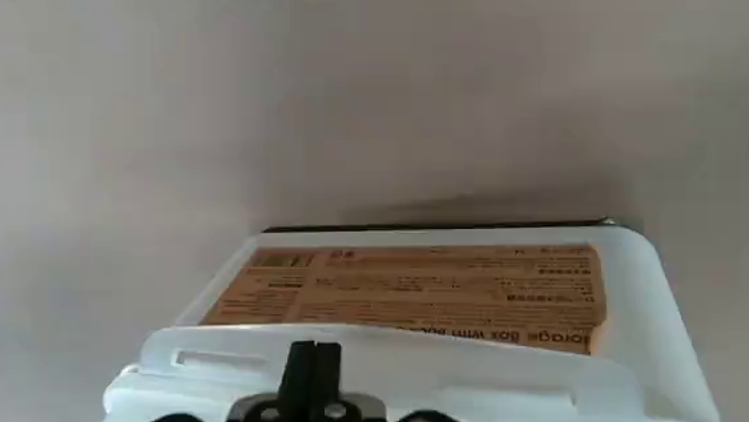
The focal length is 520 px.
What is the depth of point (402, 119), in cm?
22.5
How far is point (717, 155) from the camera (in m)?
0.192
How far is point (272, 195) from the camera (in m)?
0.272
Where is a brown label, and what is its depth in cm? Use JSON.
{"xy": [524, 294], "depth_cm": 18.8}
